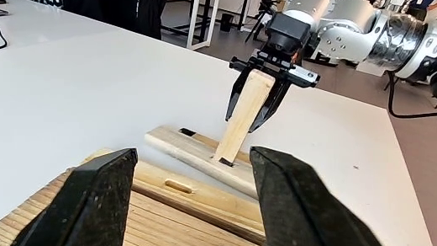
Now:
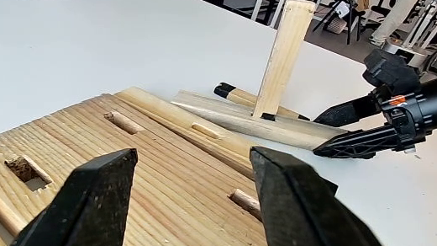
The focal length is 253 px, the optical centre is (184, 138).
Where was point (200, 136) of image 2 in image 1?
[174, 193]
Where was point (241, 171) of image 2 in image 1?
[219, 224]
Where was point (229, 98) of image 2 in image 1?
[190, 142]
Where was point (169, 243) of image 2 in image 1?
out of view
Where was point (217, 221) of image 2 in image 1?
out of view
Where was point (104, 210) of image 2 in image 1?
on the gripper
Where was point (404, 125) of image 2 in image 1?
moved
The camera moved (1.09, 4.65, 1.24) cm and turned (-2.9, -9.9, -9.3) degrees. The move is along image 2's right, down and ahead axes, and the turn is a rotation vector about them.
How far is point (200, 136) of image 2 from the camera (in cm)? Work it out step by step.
In image 1: (174, 193)
Lens distortion: small
Corrected for the turn = (174, 193) rotated by (2.9, 9.9, 9.3) degrees = (210, 181)
Shift in y = 181 - 136 = 45 px
Pixels from centre = 181 - 138 = 43 px
Depth = (focal length * move down - pixels from centre * move ahead) / shift = (253 * 4.65 - 43 * 1.24) / 45 = (1176.45 - 53.32) / 45 = 1123.13 / 45 = 25.0 cm
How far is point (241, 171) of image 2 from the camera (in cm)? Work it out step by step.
In image 1: (219, 224)
Lens distortion: small
Corrected for the turn = (219, 224) rotated by (2.9, 9.9, 9.3) degrees = (250, 221)
Shift in y = 221 - 171 = 50 px
Pixels from centre = 221 - 138 = 83 px
Depth = (focal length * move down - pixels from centre * move ahead) / shift = (253 * 4.65 - 83 * 1.24) / 50 = (1176.45 - 102.92) / 50 = 1073.53 / 50 = 21.5 cm
